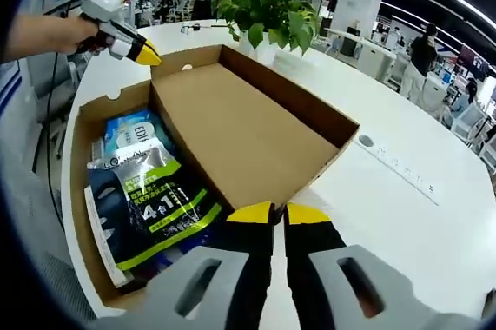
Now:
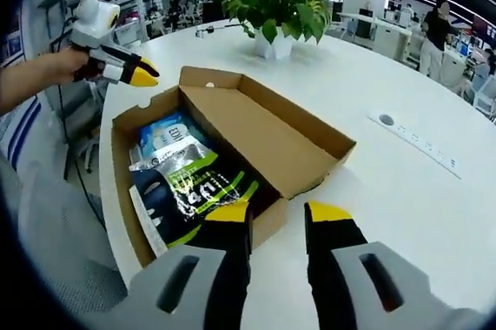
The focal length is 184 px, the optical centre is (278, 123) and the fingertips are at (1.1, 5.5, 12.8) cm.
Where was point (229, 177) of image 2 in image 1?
[190, 193]
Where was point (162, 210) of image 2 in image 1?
[114, 221]
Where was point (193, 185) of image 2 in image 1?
[149, 197]
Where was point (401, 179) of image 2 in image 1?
[377, 204]
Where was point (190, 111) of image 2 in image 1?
[159, 109]
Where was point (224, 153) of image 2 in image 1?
[187, 164]
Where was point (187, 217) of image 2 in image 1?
[139, 234]
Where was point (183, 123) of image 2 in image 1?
[151, 122]
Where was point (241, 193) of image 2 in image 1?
[200, 214]
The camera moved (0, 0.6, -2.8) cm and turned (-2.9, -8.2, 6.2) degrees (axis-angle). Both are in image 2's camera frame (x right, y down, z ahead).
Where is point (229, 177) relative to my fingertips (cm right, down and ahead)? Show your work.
Match in image 1: (190, 193)
Lens distortion: too large to triangulate
Depth by eye ≈ 19.7 cm
Right of the camera ≈ -5.5 cm
Down from the camera ≈ 6.2 cm
Offset = (right, down, depth) - fingertips = (-5.5, 6.2, 19.7) - (1.1, 5.5, 12.8) = (-6.6, 0.7, 6.9) cm
Between the fingers? no
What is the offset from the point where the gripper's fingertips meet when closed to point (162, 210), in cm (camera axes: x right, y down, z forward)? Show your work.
Match in image 1: (114, 221)
Lens distortion: too large to triangulate
Depth by eye ≈ 14.7 cm
Right of the camera ≈ -12.0 cm
Down from the camera ≈ 9.1 cm
Offset = (right, down, depth) - fingertips = (-12.0, 9.1, 14.7) - (1.1, 5.5, 12.8) = (-13.1, 3.6, 1.9) cm
Between the fingers? no
